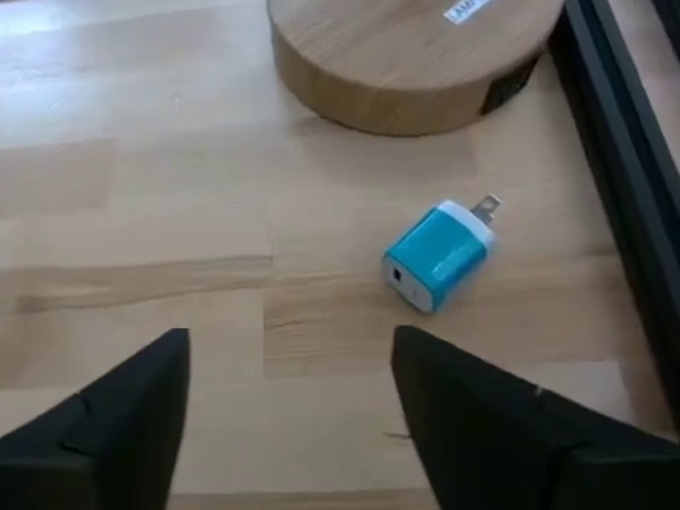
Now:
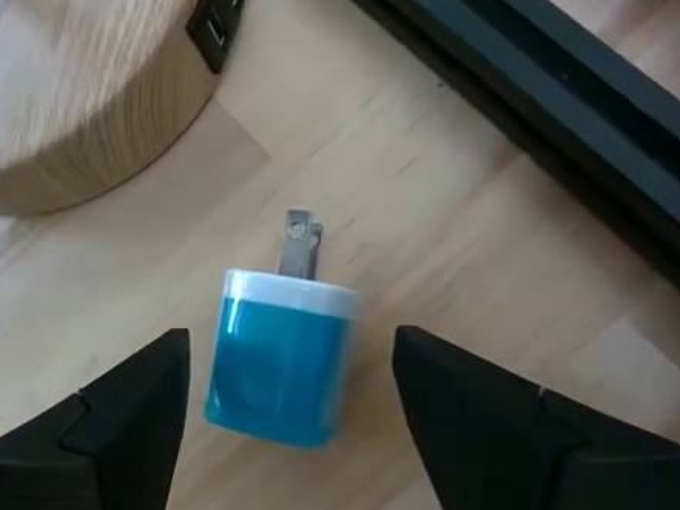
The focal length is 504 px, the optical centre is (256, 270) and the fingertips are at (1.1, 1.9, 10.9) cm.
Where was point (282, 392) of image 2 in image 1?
[440, 265]
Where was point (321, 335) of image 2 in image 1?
[472, 251]
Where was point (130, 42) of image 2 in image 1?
[463, 69]
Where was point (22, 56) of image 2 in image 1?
[404, 41]
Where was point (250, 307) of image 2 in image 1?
[446, 217]
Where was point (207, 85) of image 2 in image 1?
[471, 118]
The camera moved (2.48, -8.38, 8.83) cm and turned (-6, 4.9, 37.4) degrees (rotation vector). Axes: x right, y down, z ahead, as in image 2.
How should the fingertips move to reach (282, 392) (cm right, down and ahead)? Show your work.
Match in image 1: (440, 265)
Lens distortion: small
Without the rotation = (440, 265) rotated by (6, -4.9, -37.4) degrees = (341, 119)
Shift in y = 119 - 392 = -273 px
Pixels from centre = 119 - 270 = -151 px
Depth = (focal length × move down - pixels from centre × move ahead) / shift = (504 × (-8.38) - (-151) × 8.83) / (-273) = (-4223.52 - (-1333.33)) / (-273) = -2890.19 / (-273) = 10.6 cm
Right of the camera = (x - centre x) × depth / focal length = (282 - 256) × 10.6 / 504 = 0.5 cm
Down from the camera = (y - centre y) × depth / focal length = (392 - 270) × 10.6 / 504 = 2.6 cm
Offset = (right, down, depth) - fingertips = (0.5, 2.6, 10.6) - (1.1, 1.9, 10.9) = (-0.6, 0.7, -0.3) cm
Between the fingers? yes
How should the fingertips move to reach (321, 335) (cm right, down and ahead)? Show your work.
Match in image 1: (472, 251)
Lens distortion: small
Without the rotation = (472, 251) rotated by (6, -4.9, -37.4) degrees = (358, 89)
Shift in y = 89 - 335 = -246 px
Pixels from centre = 89 - 270 = -181 px
Depth = (focal length × move down - pixels from centre × move ahead) / shift = (504 × (-8.38) - (-181) × 8.83) / (-246) = (-4223.52 - (-1598.23)) / (-246) = -2625.29 / (-246) = 10.7 cm
Right of the camera = (x - centre x) × depth / focal length = (321 - 256) × 10.7 / 504 = 1.4 cm
Down from the camera = (y - centre y) × depth / focal length = (335 - 270) × 10.7 / 504 = 1.4 cm
Offset = (right, down, depth) - fingertips = (1.4, 1.4, 10.7) - (1.1, 1.9, 10.9) = (0.3, -0.5, -0.2) cm
Between the fingers? yes
